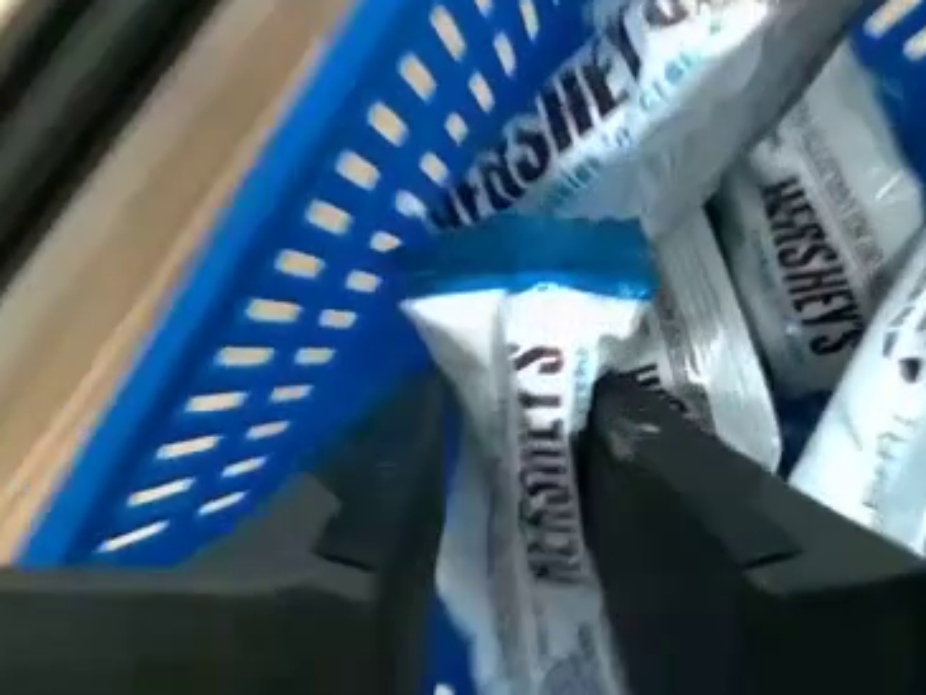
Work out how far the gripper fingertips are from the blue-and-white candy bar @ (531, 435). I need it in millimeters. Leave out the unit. 14
